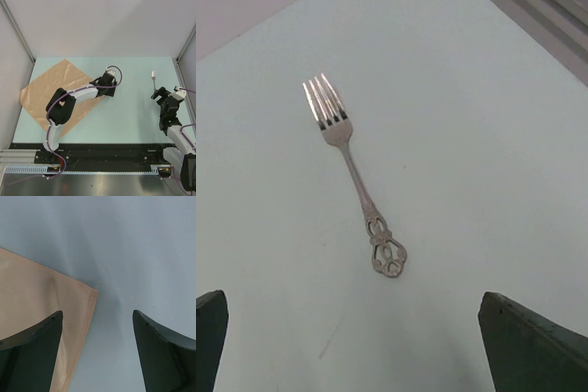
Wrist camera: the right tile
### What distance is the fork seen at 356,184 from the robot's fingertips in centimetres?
21.2

